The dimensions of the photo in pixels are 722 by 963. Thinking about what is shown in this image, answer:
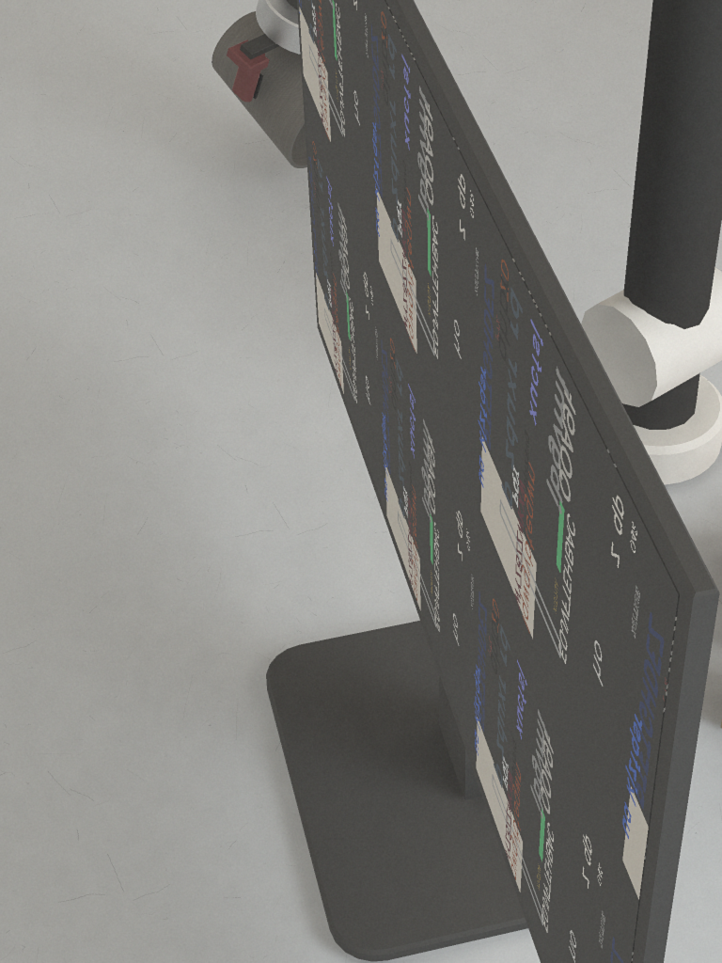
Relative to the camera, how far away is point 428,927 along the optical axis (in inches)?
38.21

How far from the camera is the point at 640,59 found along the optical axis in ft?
5.232

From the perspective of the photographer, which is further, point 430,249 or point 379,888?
point 379,888

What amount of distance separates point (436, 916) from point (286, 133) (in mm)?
658

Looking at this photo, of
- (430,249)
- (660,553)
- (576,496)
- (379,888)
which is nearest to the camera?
(660,553)

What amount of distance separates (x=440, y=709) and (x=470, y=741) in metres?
0.132

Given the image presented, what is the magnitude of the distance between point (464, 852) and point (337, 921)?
3.18 inches

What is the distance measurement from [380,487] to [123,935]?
11.17 inches

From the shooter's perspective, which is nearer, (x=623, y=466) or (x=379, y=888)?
(x=623, y=466)

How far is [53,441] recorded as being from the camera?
1267 millimetres

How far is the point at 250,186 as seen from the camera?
1.477 metres

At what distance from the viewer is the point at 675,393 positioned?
1.184 meters

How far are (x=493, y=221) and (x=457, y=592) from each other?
0.829 feet

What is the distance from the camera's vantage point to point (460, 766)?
1.023m

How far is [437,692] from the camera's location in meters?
1.084

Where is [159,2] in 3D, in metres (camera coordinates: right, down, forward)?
(-0.185, -0.439, 1.692)

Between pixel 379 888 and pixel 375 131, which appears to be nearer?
pixel 375 131

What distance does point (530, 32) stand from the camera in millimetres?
1633

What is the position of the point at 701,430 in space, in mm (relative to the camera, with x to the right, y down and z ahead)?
(222, -33, 1203)

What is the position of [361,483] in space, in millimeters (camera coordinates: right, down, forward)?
(0, 2, 1227)

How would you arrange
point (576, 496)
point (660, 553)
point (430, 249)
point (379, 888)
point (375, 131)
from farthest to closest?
point (379, 888)
point (375, 131)
point (430, 249)
point (576, 496)
point (660, 553)

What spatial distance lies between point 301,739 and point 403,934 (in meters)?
0.142

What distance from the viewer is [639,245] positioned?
1.115 m
